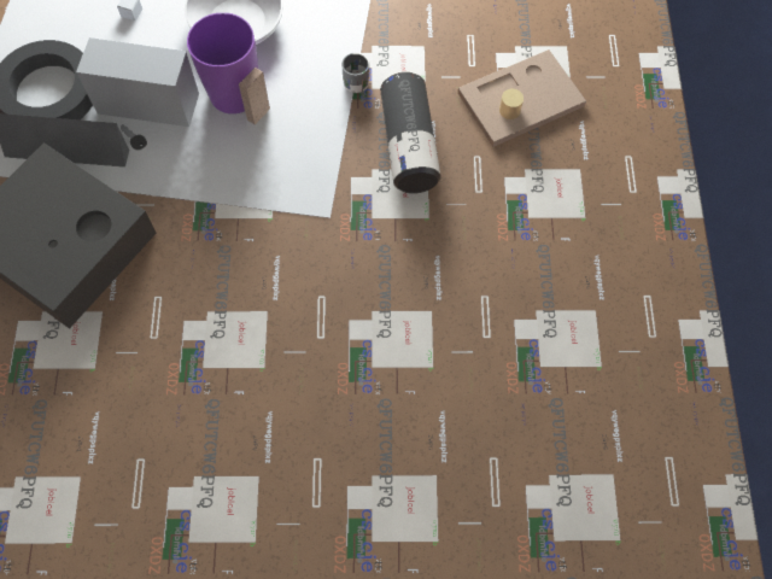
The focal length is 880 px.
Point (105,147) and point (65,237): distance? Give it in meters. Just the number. 0.13
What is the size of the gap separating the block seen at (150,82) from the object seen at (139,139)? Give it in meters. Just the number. 0.01
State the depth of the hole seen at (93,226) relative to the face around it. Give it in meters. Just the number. 0.01
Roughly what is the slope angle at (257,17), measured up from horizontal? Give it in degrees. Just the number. 1
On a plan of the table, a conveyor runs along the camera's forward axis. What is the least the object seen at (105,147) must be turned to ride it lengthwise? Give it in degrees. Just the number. 86
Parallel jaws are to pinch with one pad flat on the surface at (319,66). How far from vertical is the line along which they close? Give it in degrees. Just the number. 0
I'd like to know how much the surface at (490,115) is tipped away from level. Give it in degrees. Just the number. 0
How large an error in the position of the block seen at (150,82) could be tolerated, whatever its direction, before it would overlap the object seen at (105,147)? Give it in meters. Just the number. 0.04
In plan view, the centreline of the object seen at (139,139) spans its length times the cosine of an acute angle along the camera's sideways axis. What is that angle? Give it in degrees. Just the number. 47
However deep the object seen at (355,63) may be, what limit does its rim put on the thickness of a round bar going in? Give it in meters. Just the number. 0.03
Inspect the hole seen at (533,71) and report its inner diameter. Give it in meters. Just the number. 0.02
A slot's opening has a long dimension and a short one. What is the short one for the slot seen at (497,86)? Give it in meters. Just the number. 0.02
